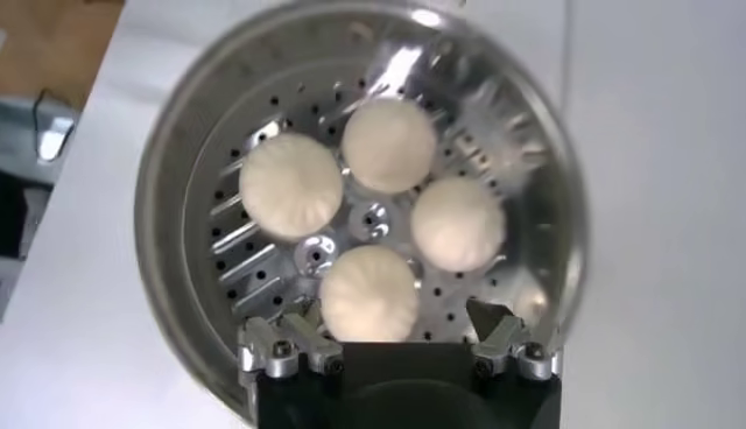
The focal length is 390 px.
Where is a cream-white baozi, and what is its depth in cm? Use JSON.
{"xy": [291, 176], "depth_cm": 27.2}
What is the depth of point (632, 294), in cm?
49.2
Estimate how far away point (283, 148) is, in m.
0.28
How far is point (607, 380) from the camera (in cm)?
46.9
